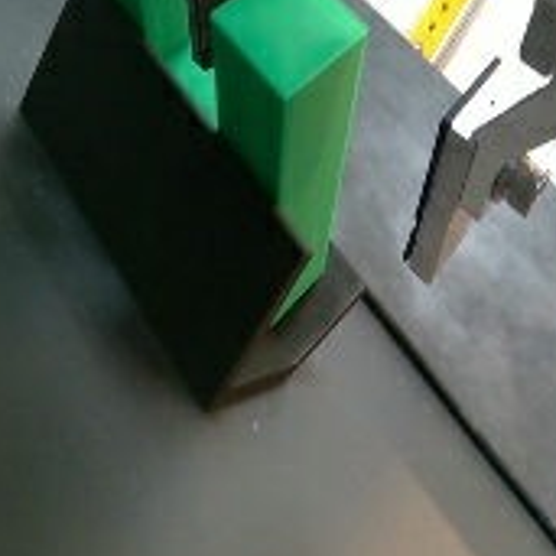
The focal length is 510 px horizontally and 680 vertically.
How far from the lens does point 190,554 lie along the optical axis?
11.8cm

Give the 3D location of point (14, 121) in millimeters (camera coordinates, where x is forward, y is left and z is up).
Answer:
(185, 97, 43)

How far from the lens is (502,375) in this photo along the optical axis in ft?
1.16

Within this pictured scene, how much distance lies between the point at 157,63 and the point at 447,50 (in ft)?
1.52

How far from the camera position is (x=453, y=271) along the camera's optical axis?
383 mm

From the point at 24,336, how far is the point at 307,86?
83 mm

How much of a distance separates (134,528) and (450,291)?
1.018 feet

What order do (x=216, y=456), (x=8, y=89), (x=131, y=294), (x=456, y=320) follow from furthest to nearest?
(x=456, y=320) → (x=8, y=89) → (x=131, y=294) → (x=216, y=456)

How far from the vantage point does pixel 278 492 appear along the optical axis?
0.508ft

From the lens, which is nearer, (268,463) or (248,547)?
(248,547)

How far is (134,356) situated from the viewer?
14.9 cm

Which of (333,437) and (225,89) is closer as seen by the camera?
(225,89)

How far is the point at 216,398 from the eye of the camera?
6.06 inches

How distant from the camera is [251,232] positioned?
0.15 m

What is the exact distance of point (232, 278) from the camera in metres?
0.15

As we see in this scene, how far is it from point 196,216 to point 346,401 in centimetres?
11.2

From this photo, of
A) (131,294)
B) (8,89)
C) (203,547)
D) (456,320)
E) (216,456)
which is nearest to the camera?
(203,547)

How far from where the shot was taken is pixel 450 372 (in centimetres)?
35.1

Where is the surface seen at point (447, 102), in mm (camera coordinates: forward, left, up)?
(457, -155, 121)

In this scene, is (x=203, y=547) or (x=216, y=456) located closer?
(x=203, y=547)

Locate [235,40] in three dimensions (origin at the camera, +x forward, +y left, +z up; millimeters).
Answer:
(128, 11, 46)

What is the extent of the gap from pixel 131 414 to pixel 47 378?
2.2 centimetres

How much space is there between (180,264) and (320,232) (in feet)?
0.17
